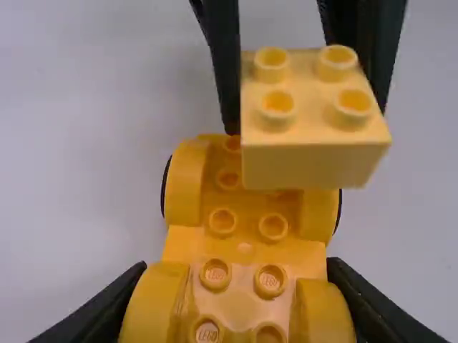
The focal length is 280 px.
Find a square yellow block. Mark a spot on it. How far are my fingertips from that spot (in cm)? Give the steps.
Where the fingertips would meet: at (236, 275), depth ≈ 9.5 cm
Square yellow block: at (311, 118), depth ≈ 6.3 cm
Forward = object depth - fingertip depth = 6.3 - 9.5 = -3.2 cm
Right of the fingertips ≈ 1.7 cm
Down from the fingertips ≈ -4.7 cm
Distance = √(forward² + right² + down²) = √((-3.2)² + 1.7² + (-4.7)²) = 5.9 cm
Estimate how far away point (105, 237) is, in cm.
11.0
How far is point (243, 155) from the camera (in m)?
0.062
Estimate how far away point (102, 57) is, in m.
0.177
